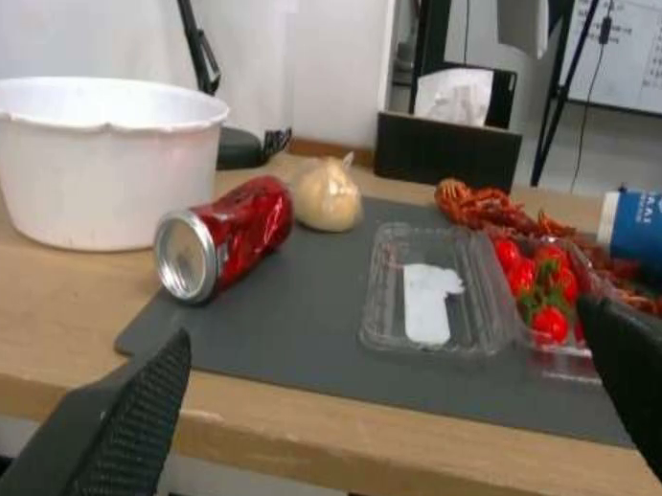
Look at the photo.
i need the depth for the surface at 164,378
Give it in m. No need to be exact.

0.10 m, roughly.

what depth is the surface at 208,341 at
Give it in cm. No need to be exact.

It's 32 cm away.

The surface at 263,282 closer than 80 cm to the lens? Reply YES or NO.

YES

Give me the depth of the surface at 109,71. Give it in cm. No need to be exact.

The depth is 92 cm.

